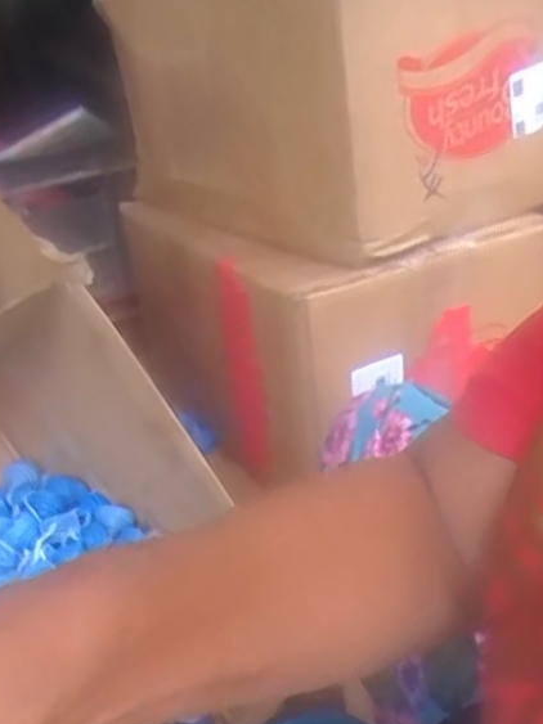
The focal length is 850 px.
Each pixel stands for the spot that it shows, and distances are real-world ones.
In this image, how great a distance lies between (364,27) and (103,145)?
377mm

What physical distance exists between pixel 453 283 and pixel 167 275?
28.4 centimetres

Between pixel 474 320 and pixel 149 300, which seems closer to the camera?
pixel 474 320

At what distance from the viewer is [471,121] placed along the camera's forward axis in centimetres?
65.9

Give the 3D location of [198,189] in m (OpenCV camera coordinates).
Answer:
(-0.061, -0.146, 0.731)

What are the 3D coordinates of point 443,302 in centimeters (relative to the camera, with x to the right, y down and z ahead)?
(13.9, -4.8, 68.5)

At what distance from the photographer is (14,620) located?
6.52 inches

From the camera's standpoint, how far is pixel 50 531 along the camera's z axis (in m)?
0.745

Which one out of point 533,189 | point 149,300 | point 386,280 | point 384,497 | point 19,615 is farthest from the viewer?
point 149,300

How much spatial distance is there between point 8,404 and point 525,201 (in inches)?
19.97

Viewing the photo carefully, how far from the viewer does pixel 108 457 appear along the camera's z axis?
0.791 meters

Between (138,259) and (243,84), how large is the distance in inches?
11.70

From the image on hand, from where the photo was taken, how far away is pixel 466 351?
2.329ft

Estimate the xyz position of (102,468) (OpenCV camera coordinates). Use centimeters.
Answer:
(-16.2, 10.3, 81.6)

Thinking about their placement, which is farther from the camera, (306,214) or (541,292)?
(541,292)

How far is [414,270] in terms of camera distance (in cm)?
65.9

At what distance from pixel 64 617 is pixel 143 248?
718 millimetres

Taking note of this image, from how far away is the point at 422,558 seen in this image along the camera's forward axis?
0.288 metres

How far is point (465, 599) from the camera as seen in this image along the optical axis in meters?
0.305

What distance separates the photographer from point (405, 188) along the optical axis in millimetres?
633

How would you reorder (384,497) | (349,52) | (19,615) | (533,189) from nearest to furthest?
(19,615) → (384,497) → (349,52) → (533,189)

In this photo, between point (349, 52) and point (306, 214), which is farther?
point (306, 214)

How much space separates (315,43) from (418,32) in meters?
0.075
